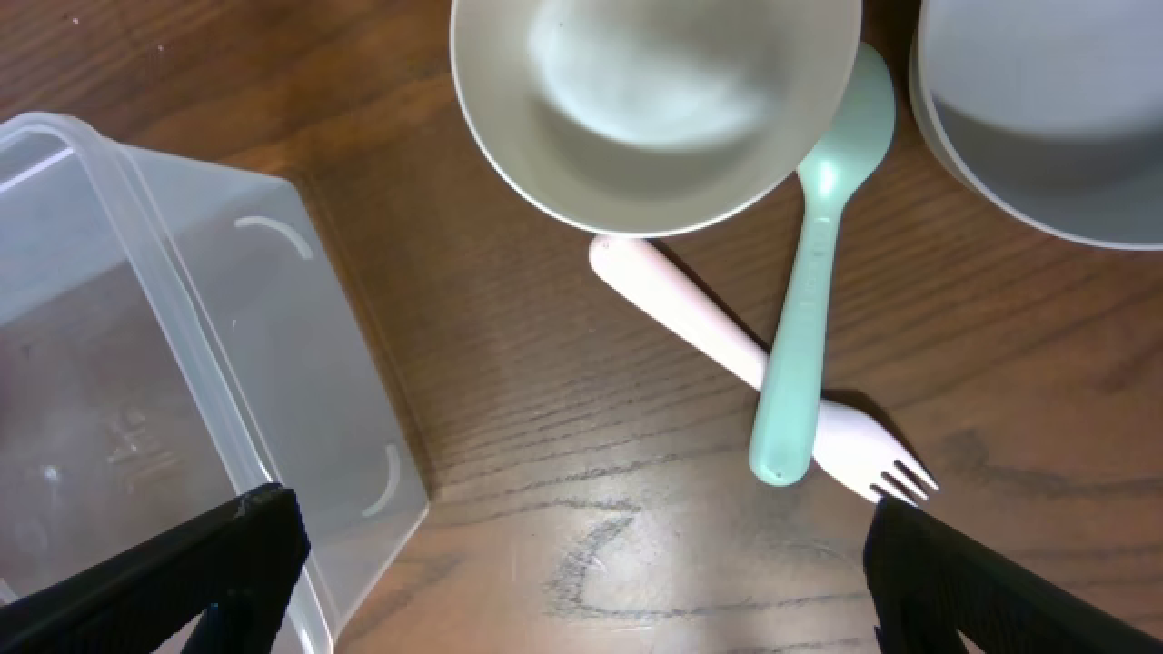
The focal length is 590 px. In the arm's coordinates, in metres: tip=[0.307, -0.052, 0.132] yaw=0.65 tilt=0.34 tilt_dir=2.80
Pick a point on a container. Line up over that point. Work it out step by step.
Container: at (188, 324)
Spot straight below the gripper: (646, 360)
Gap right in the picture ≈ -0.111 m
Gap up in the picture ≈ 0.026 m
Picture right, in the arm's axes = (cos(yaw), sin(yaw)) = (cos(0.65), sin(0.65)) = (0.796, 0.605)
Picture up, in the arm's axes = (-sin(yaw), cos(yaw)) = (-0.605, 0.796)
Move = gap right · picture right + gap up · picture up = -0.111 · (0.796, 0.605) + 0.026 · (-0.605, 0.796) = (-0.104, -0.046) m
New position = tip + move = (0.307, -0.052) + (-0.104, -0.046) = (0.203, -0.098) m
Distance to move = √((-0.104)² + (-0.046)²) = 0.114 m
Lined up to begin with (within 0.02 m)? 0.114 ≥ 0.02, so no
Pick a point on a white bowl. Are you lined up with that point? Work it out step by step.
White bowl: at (647, 106)
Spot straight below the gripper: (646, 360)
Gap right in the picture ≈ -0.002 m
Gap up in the picture ≈ 0.097 m
Picture right, in the arm's axes = (cos(yaw), sin(yaw)) = (cos(0.65), sin(0.65)) = (0.796, 0.605)
Picture up, in the arm's axes = (-sin(yaw), cos(yaw)) = (-0.605, 0.796)
Move = gap right · picture right + gap up · picture up = -0.002 · (0.796, 0.605) + 0.097 · (-0.605, 0.796) = (-0.060, 0.076) m
New position = tip + move = (0.307, -0.052) + (-0.060, 0.076) = (0.247, 0.024) m
Distance to move = √((-0.060)² + 0.076²) = 0.097 m
Lined up (within 0.02 m)? 0.097 ≥ 0.02, so no
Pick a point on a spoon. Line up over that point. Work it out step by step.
Spoon: at (849, 151)
Spot straight below the gripper: (646, 360)
Gap right in the picture ≈ 0.069 m
Gap up in the picture ≈ 0.079 m
Picture right, in the arm's axes = (cos(yaw), sin(yaw)) = (cos(0.65), sin(0.65)) = (0.796, 0.605)
Picture up, in the arm's axes = (-sin(yaw), cos(yaw)) = (-0.605, 0.796)
Move = gap right · picture right + gap up · picture up = 0.069 · (0.796, 0.605) + 0.079 · (-0.605, 0.796) = (0.007, 0.105) m
New position = tip + move = (0.307, -0.052) + (0.007, 0.105) = (0.314, 0.053) m
Distance to move = √(0.007² + 0.105²) = 0.105 m
Lined up to begin with (within 0.02 m)? 0.105 ≥ 0.02, so no
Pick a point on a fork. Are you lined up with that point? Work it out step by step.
Fork: at (862, 455)
Spot straight below the gripper: (646, 360)
Gap right in the picture ≈ 0.081 m
Gap up in the picture ≈ -0.030 m
Picture right, in the arm's axes = (cos(yaw), sin(yaw)) = (cos(0.65), sin(0.65)) = (0.796, 0.605)
Picture up, in the arm's axes = (-sin(yaw), cos(yaw)) = (-0.605, 0.796)
Move = gap right · picture right + gap up · picture up = 0.081 · (0.796, 0.605) + (-0.030) · (-0.605, 0.796) = (0.083, 0.025) m
New position = tip + move = (0.307, -0.052) + (0.083, 0.025) = (0.390, -0.027) m
Distance to move = √(0.083² + 0.025²) = 0.087 m
Lined up (within 0.02 m)? 0.087 ≥ 0.02, so no
